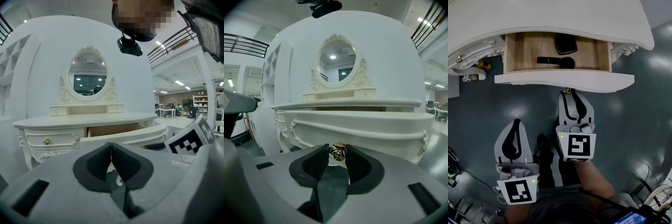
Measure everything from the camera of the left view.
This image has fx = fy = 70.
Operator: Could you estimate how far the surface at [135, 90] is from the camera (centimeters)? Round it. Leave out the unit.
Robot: 86
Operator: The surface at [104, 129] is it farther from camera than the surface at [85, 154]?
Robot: yes
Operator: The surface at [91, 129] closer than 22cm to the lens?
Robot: no
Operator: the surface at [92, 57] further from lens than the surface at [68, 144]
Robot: yes
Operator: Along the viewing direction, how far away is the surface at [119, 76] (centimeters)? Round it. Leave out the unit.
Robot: 77
